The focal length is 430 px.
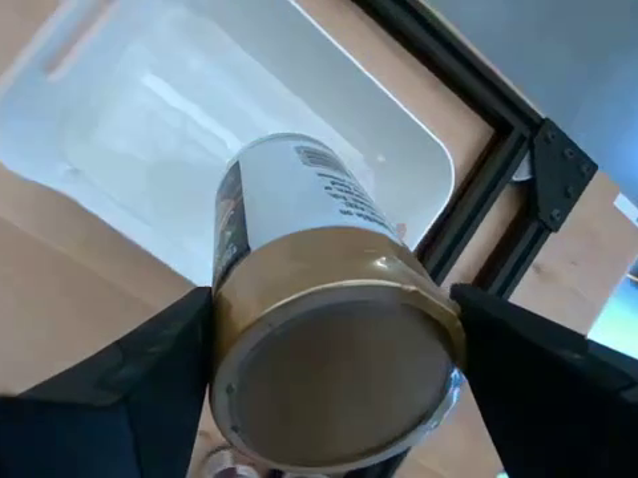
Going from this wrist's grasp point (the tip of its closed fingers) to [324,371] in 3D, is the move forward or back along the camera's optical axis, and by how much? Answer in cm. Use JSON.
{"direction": "back", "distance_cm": 1.8}

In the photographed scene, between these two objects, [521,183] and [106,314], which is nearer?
[106,314]

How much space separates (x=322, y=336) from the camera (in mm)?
88

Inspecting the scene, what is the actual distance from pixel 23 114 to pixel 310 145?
0.463 feet

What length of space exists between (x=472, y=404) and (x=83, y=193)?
31.5 cm

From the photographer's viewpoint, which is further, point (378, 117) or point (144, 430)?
point (378, 117)

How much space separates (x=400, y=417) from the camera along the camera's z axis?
4.02 inches

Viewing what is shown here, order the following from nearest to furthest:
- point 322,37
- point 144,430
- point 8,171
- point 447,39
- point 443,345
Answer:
point 144,430, point 443,345, point 322,37, point 8,171, point 447,39

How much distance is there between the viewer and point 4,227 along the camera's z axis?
0.241 m

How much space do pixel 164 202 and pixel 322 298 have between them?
209mm

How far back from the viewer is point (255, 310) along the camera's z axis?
8.4 centimetres

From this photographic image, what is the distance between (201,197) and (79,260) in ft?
0.278

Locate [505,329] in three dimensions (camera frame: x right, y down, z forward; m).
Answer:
(0.035, 0.017, 0.084)

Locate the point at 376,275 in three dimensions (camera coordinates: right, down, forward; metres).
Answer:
(0.011, 0.007, 0.087)

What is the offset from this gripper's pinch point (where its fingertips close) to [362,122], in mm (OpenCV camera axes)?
(22, -87, 147)

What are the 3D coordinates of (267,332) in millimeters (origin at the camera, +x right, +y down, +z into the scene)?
(-10, 18, 84)

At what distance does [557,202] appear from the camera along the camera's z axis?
1.066 ft

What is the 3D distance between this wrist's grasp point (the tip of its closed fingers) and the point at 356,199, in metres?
0.033

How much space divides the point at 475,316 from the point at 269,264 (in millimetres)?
45

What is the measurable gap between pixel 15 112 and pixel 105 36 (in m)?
0.071

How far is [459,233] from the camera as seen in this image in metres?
0.317

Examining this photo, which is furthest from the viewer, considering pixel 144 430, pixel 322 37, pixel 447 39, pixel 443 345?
pixel 447 39

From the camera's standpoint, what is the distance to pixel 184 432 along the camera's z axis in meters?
0.080

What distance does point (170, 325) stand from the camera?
79mm

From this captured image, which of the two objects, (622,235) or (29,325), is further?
(622,235)

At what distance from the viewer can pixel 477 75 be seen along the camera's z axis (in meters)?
0.308

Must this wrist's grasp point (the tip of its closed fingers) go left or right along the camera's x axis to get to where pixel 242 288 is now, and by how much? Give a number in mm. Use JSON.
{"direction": "left", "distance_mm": 19}
